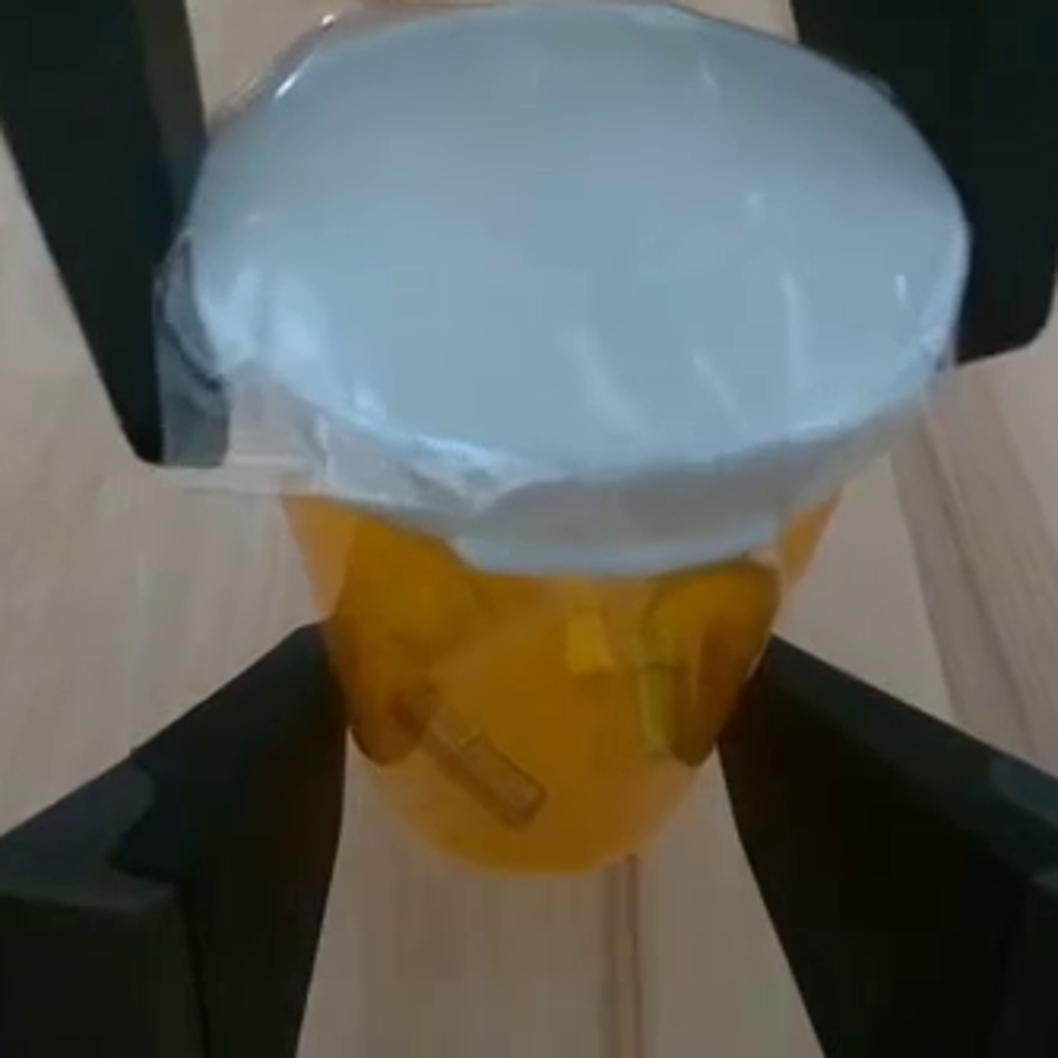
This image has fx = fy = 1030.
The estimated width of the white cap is five centimetres.
